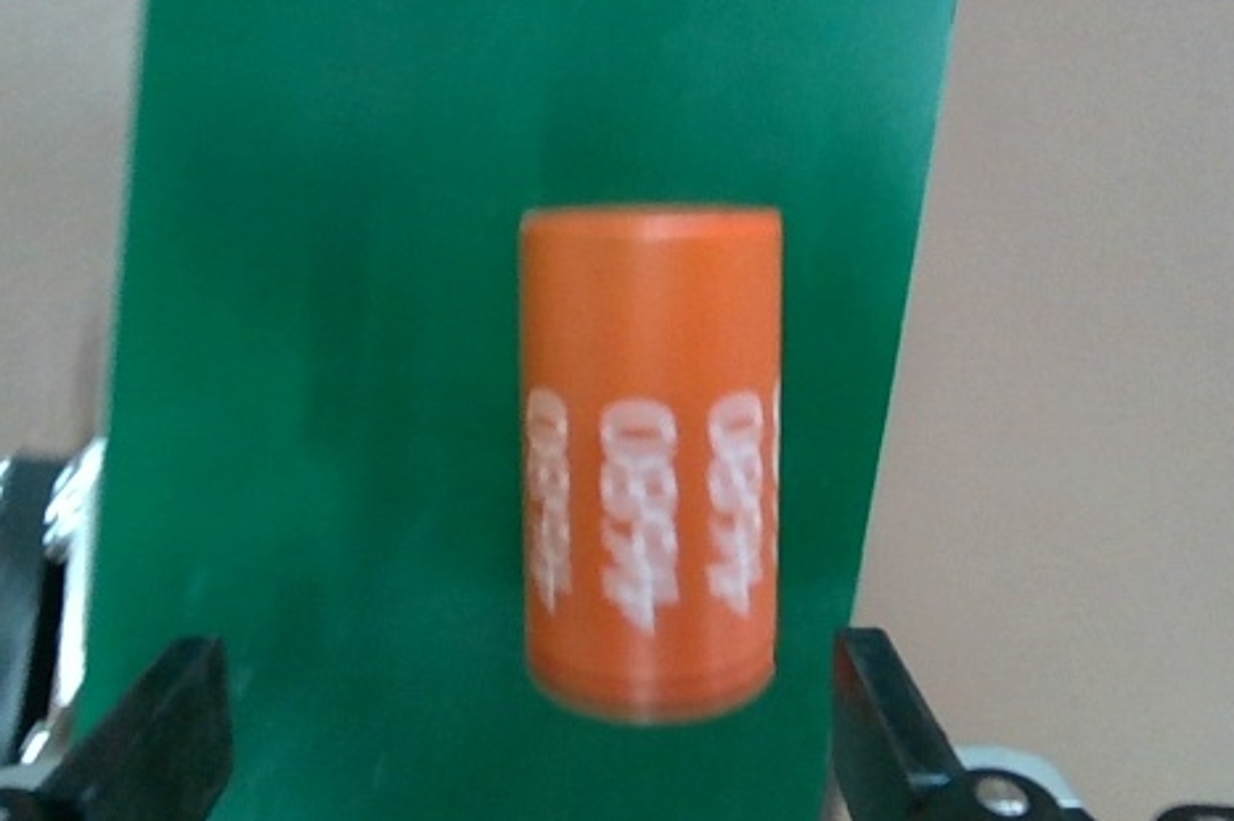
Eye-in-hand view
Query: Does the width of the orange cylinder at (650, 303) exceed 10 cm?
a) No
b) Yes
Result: a
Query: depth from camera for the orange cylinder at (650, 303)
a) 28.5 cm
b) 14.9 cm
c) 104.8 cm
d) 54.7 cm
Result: b
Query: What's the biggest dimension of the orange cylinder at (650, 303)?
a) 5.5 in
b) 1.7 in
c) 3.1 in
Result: c
